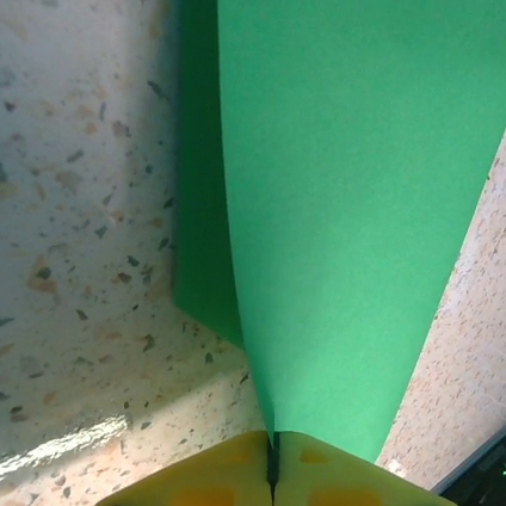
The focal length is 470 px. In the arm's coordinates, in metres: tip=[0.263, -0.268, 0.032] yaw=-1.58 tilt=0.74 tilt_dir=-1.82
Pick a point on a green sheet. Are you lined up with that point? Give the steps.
Green sheet: at (366, 108)
Where the gripper would land if lowered straight down: (210, 393)
Offset right in the picture ~ 0.037 m
Offset up in the picture ~ 0.057 m
Picture right, in the arm's axes = (cos(yaw), sin(yaw)) = (cos(-1.58), sin(-1.58)) = (-0.009, -1.000)
Picture up, in the arm's axes = (-sin(yaw), cos(yaw)) = (1.000, -0.009)
Move = offset right * picture right + offset up * picture up = 0.037 * (-0.009, -1.000) + 0.057 * (1.000, -0.009) = (0.057, -0.038) m
New position = tip + move = (0.263, -0.268) + (0.057, -0.038) = (0.320, -0.306) m
Distance to move = sqrt(0.057**2 + (-0.038)**2) = 0.069 m
Lined up (within 0.02 m)? 0.069 >= 0.02, so no
